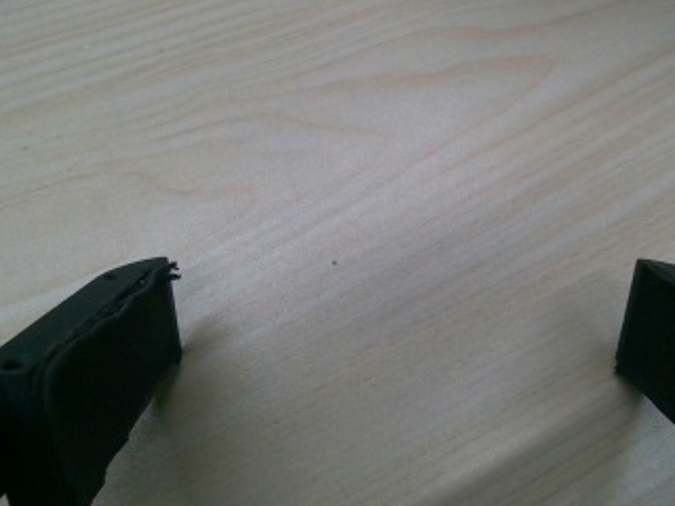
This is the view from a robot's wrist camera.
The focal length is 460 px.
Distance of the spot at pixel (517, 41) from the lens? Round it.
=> ~14 cm
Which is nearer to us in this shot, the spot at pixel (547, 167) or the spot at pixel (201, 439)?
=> the spot at pixel (201, 439)
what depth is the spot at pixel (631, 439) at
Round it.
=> ~9 cm
